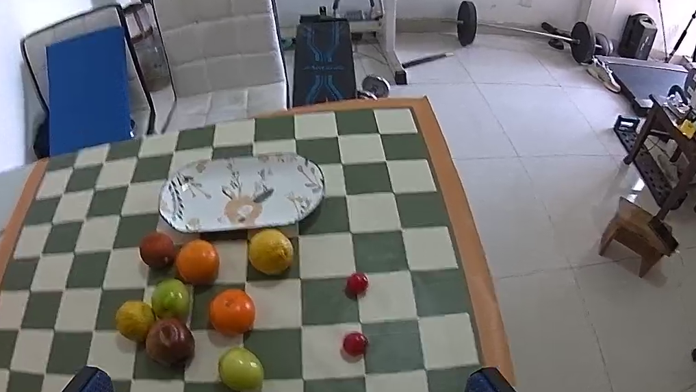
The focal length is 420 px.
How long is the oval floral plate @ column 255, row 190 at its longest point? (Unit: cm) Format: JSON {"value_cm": 28.4}
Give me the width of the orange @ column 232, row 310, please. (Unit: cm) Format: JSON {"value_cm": 6.2}
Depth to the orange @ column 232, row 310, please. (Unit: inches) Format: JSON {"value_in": 22.2}
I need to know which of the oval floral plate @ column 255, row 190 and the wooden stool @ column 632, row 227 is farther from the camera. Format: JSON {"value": "wooden stool"}
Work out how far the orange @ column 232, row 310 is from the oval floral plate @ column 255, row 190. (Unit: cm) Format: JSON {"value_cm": 23.8}
